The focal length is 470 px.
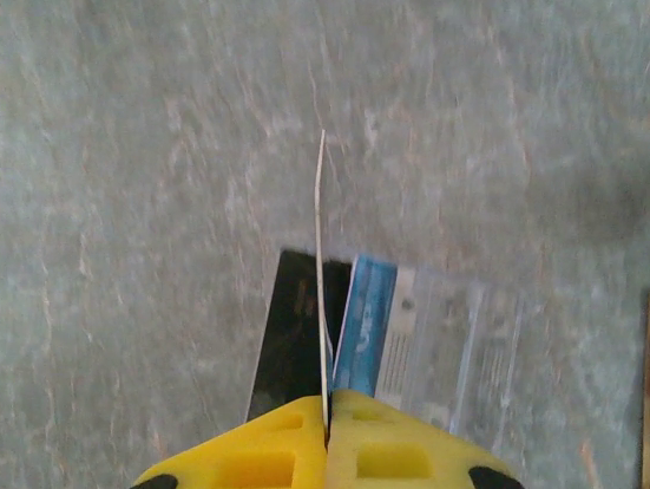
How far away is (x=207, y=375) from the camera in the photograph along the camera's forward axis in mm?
321

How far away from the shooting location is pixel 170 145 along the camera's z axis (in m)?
0.354

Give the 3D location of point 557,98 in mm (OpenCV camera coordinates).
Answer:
(141, -89, 278)

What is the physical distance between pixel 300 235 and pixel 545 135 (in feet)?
0.544

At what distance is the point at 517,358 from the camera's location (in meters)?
0.266

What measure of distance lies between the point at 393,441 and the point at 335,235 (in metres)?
0.239

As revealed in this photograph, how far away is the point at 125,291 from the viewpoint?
34.9 cm

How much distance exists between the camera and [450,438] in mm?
69

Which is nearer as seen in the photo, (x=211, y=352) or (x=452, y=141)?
(x=452, y=141)

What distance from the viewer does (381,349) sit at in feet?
0.799

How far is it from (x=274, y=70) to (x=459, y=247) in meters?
0.183

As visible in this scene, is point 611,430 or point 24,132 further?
point 24,132

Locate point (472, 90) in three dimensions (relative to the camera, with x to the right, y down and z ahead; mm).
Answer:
(94, -98, 294)

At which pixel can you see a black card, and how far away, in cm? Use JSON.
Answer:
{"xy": [295, 338], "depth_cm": 20.2}

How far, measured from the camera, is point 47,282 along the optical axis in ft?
1.219

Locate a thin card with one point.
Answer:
[321,255]

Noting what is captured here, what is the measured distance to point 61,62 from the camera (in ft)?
1.308

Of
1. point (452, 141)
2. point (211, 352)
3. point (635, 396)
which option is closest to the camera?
point (635, 396)

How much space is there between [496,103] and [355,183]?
101 mm
